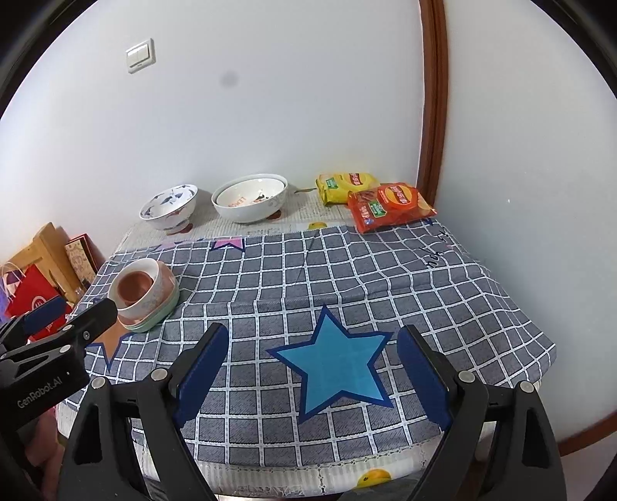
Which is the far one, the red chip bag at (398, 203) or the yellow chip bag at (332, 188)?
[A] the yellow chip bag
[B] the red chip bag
[A] the yellow chip bag
